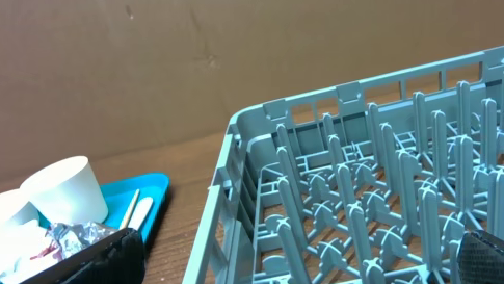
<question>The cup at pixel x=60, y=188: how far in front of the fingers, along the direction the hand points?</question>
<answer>Around 9.7 in to go.</answer>
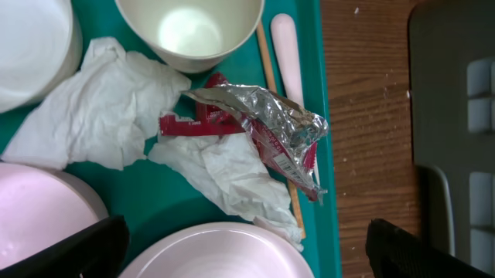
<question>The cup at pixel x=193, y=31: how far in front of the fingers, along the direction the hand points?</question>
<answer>Around 6.2 in to go.</answer>
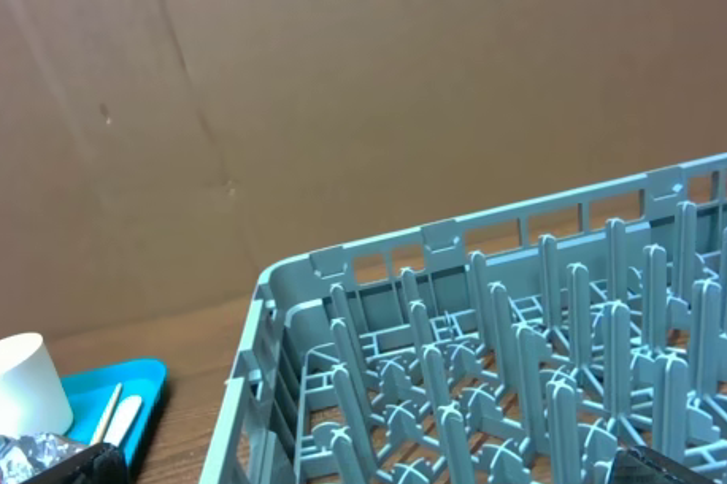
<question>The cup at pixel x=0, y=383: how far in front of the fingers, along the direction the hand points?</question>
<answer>Around 9.7 in to go.</answer>
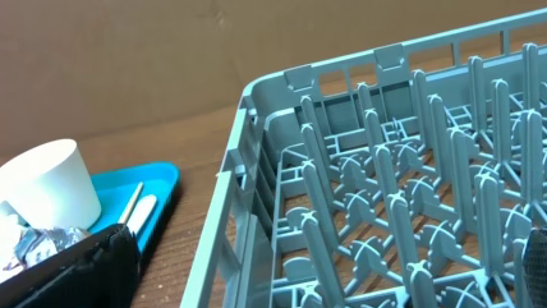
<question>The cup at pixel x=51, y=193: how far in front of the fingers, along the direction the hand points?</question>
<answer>Around 9.8 in to go.</answer>
